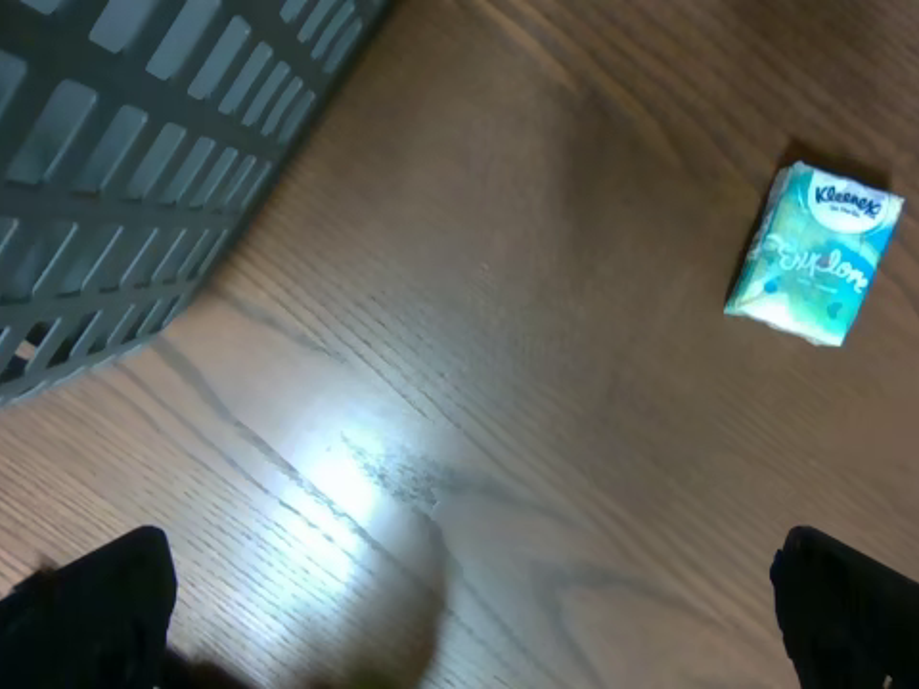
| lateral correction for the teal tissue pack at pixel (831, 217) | Right. |
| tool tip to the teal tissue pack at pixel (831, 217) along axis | 0.207 m. |
